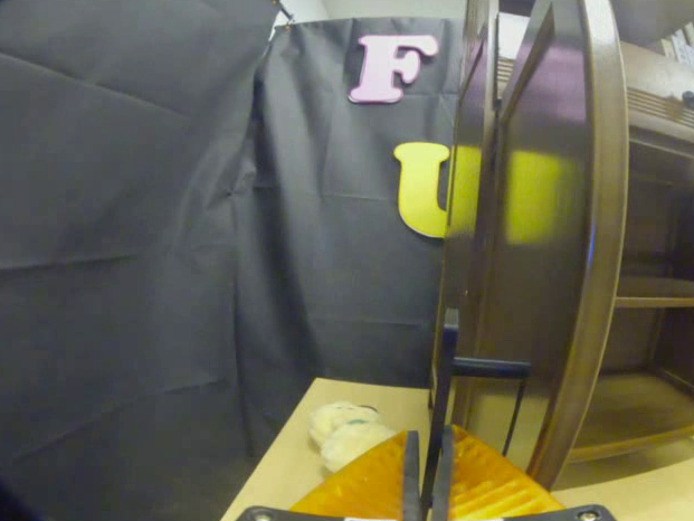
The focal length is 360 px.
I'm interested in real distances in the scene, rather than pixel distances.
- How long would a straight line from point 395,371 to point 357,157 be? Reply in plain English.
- The real-world distance between point 395,371 and point 357,157 is approximately 0.79 m.
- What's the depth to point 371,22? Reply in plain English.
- Point 371,22 sits 1.10 m from the camera.
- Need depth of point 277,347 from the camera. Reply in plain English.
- The camera is separated from point 277,347 by 1.15 m.
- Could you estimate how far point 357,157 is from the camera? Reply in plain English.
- The distance from the camera to point 357,157 comes out to 1.10 m.
